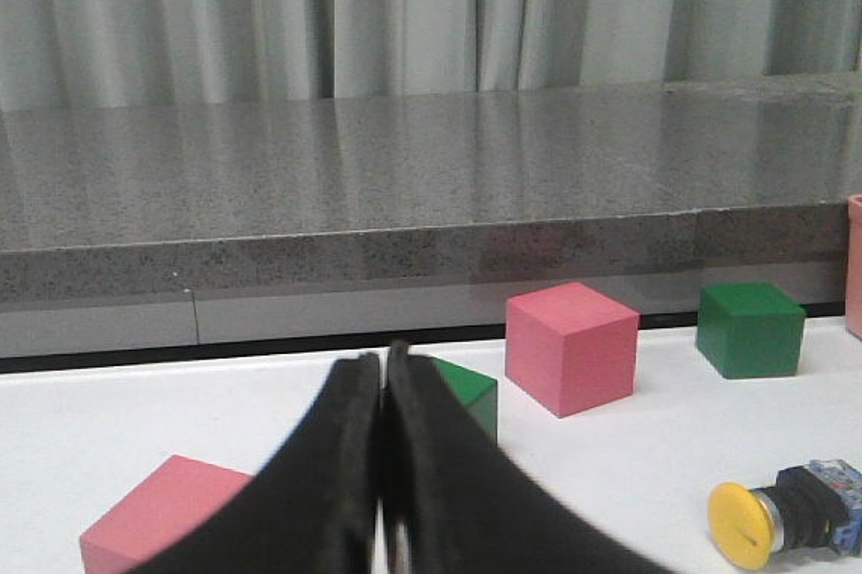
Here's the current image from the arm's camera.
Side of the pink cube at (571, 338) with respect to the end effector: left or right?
Easy: right.
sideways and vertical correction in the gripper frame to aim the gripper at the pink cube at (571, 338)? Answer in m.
You'd move 0.123 m to the right and 0.148 m down.
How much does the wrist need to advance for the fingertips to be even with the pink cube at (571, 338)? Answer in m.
Approximately 0.309 m.
